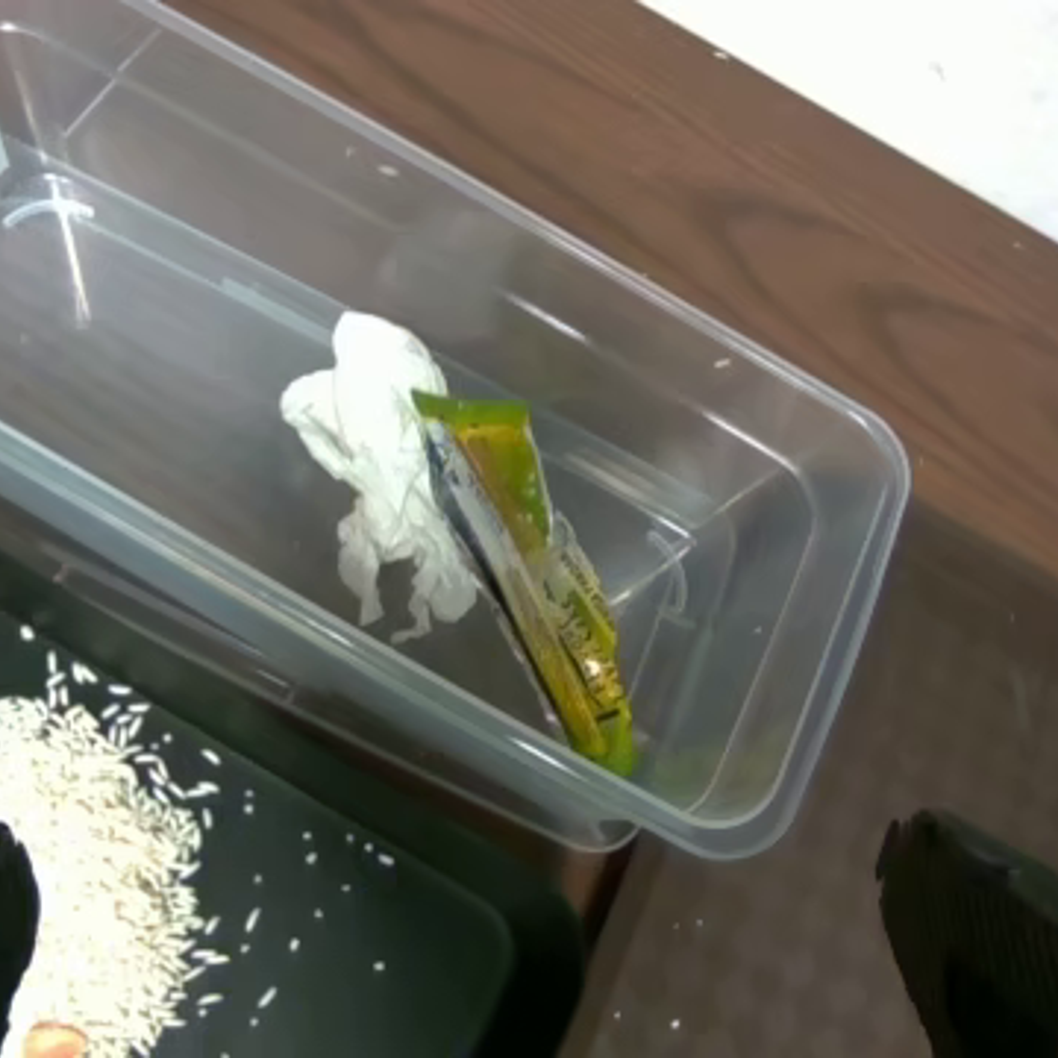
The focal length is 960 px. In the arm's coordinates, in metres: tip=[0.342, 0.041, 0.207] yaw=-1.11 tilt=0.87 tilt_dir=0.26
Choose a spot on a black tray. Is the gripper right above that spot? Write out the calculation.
Black tray: at (389, 912)
Going straight down, the gripper lands at: (281, 903)
Offset right in the picture ≈ 0.033 m
Offset up in the picture ≈ -0.002 m
Picture right, in the arm's axes = (cos(yaw), sin(yaw)) = (cos(-1.11), sin(-1.11)) = (0.445, -0.896)
Picture up, in the arm's axes = (-sin(yaw), cos(yaw)) = (0.896, 0.445)
Move = offset right × picture right + offset up × picture up = 0.033 × (0.445, -0.896) + (-0.002) × (0.896, 0.445) = (0.013, -0.030) m
New position = tip + move = (0.342, 0.041) + (0.013, -0.030) = (0.355, 0.011) m
Distance to move = √(0.013² + (-0.030)²) = 0.033 m
Lined up (within 0.02 m)? 0.033 ≥ 0.02, so no
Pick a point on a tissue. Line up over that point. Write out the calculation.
Tissue: at (380, 486)
Going straight down, the gripper lands at: (281, 903)
Offset right in the picture ≈ 0.019 m
Offset up in the picture ≈ 0.124 m
Picture right, in the arm's axes = (cos(yaw), sin(yaw)) = (cos(-1.11), sin(-1.11)) = (0.445, -0.896)
Picture up, in the arm's axes = (-sin(yaw), cos(yaw)) = (0.896, 0.445)
Move = offset right × picture right + offset up × picture up = 0.019 × (0.445, -0.896) + 0.124 × (0.896, 0.445) = (0.120, 0.038) m
New position = tip + move = (0.342, 0.041) + (0.120, 0.038) = (0.462, 0.079) m
Distance to move = √(0.120² + 0.038²) = 0.126 m
Lined up before the move (within 0.02 m)? 0.126 ≥ 0.02, so no
